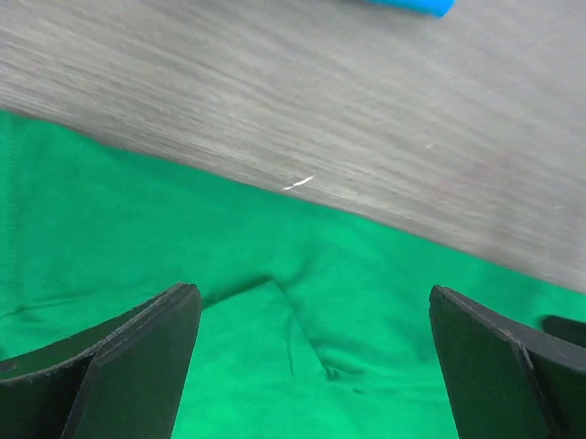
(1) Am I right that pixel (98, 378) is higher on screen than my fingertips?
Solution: no
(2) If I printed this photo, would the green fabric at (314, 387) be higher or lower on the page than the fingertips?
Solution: lower
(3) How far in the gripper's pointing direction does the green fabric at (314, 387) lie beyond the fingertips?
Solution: 1.0 inches
